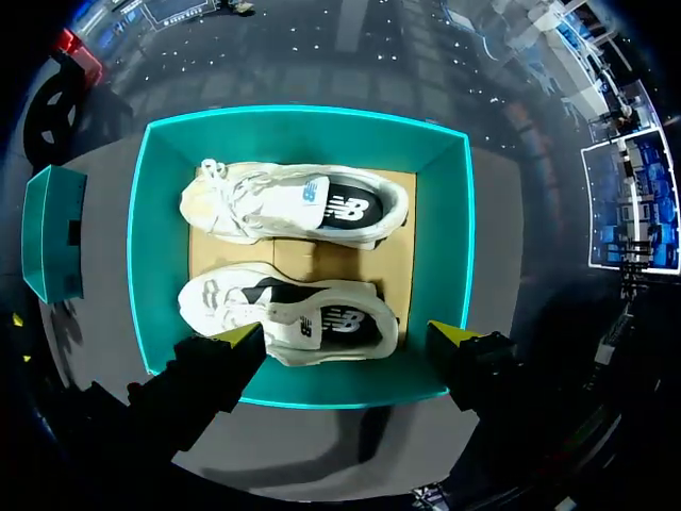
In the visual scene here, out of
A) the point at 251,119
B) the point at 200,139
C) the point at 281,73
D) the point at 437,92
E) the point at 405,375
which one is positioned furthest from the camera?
the point at 437,92

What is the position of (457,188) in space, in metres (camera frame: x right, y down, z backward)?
(0.125, -0.063, -0.226)

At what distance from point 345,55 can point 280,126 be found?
10.96 inches

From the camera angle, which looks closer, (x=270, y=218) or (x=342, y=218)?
(x=270, y=218)

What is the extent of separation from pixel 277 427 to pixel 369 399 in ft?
0.896

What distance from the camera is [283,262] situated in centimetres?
31.1

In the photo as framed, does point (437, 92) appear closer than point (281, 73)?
No

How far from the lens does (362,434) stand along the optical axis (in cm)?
33.8

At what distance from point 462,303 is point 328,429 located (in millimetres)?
356

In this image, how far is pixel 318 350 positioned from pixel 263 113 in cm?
25.2

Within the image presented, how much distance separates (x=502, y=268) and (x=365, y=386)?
350mm

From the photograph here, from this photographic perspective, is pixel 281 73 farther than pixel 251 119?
Yes

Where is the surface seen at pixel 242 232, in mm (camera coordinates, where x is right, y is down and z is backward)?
(-118, -15, -240)

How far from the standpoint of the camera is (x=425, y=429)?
35.8 cm

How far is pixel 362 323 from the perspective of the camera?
277 mm

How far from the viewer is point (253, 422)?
0.310 metres

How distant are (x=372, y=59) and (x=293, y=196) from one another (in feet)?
1.168

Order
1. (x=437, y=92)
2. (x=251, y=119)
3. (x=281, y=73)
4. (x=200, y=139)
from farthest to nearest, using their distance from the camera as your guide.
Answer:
(x=437, y=92) → (x=281, y=73) → (x=200, y=139) → (x=251, y=119)

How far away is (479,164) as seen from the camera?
1.194 feet

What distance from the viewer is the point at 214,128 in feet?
0.634

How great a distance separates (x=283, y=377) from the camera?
9.08 inches

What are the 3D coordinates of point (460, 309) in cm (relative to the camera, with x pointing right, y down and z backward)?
(12.1, 6.7, -20.9)

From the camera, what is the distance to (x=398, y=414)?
0.348 meters
